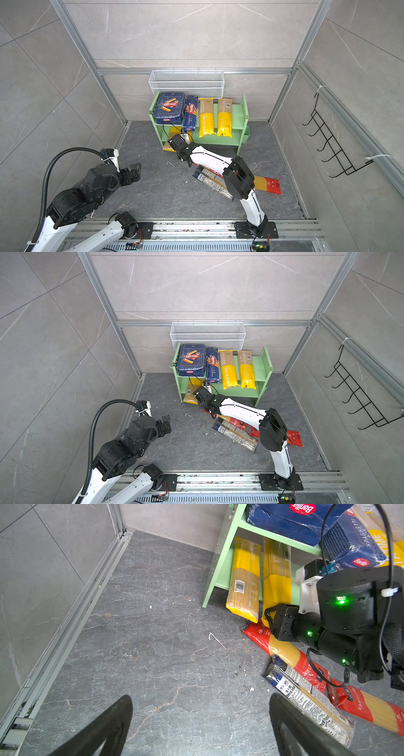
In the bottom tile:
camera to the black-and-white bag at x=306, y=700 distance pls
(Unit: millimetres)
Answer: About 392mm.
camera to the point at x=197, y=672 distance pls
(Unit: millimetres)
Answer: About 390mm.
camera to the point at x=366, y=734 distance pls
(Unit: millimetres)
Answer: About 421mm.
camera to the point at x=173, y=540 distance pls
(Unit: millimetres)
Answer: About 602mm.
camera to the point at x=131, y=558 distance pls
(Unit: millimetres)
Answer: About 513mm.
